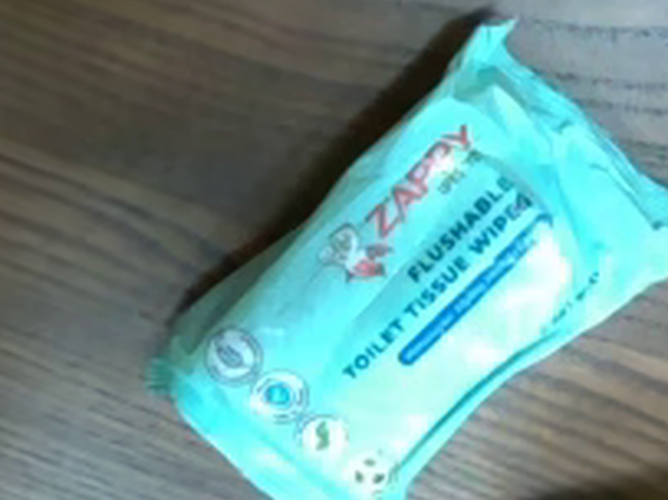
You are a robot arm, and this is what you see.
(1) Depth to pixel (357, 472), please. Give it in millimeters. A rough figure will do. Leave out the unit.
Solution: 272
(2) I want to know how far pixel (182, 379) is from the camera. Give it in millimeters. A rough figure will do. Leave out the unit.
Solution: 270
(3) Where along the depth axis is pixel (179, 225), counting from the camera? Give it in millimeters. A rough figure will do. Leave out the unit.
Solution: 283
